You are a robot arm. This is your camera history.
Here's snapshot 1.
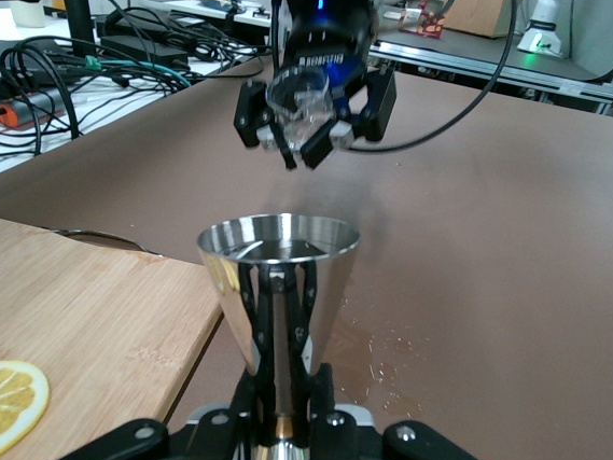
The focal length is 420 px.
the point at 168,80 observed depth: 0.796 metres.
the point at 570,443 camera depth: 0.260 metres.
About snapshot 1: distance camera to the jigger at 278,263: 0.098 metres.
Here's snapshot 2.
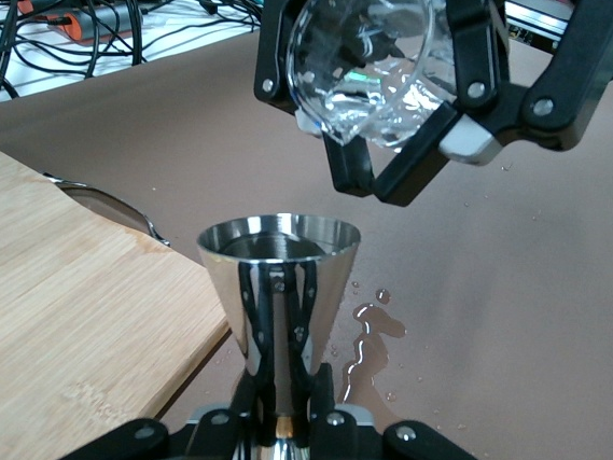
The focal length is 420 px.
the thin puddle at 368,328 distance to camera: 0.269 metres.
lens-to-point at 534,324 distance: 0.302 metres.
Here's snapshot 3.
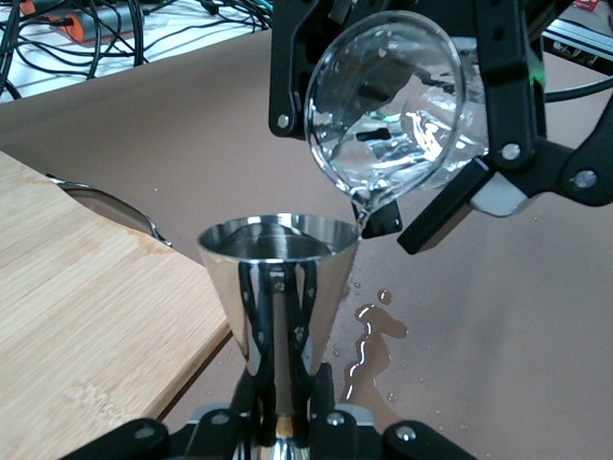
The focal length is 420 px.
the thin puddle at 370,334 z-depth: 0.266 metres.
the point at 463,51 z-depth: 0.136 metres.
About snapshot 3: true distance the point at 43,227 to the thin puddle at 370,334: 0.211 metres.
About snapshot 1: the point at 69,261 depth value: 0.316 metres.
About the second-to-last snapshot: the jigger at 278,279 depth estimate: 0.098 metres.
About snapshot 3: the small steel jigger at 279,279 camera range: 0.098 metres.
